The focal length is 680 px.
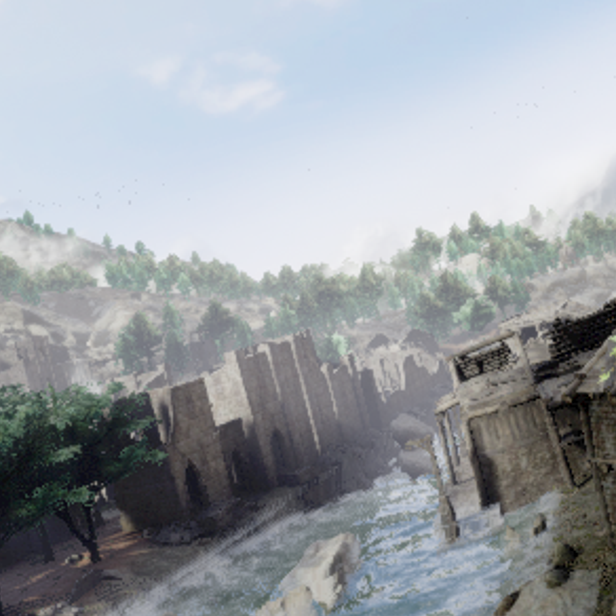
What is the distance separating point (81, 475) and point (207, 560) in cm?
1008

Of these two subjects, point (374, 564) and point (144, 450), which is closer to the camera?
point (374, 564)

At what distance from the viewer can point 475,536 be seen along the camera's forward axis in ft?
121

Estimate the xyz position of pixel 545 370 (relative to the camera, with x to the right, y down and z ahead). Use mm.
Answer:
(16802, 4644, 45335)

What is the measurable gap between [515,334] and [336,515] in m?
19.8

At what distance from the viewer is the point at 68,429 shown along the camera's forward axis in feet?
158

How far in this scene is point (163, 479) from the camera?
53.7 metres

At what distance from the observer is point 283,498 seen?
5918cm

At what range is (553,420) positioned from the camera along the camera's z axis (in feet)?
122

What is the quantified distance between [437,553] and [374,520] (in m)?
11.8

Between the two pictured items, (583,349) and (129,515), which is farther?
(129,515)

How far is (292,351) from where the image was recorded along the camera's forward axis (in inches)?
2774

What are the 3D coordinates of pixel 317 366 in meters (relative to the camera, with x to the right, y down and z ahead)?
(1.64, 6.59, 73.84)

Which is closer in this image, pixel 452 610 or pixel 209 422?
pixel 452 610

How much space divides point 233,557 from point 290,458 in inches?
786

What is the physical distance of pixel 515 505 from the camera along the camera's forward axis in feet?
129

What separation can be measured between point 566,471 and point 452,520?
7.21 metres

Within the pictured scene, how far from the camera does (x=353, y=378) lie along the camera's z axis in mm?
78772

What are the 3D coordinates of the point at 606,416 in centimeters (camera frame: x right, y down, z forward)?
(1142, 429, 2427)

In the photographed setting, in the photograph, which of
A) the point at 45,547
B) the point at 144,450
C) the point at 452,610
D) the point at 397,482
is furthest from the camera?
the point at 397,482

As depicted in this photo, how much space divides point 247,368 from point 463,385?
25832 mm

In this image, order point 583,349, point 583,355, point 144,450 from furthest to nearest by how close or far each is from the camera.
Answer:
point 144,450, point 583,349, point 583,355

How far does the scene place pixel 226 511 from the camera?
5357 centimetres
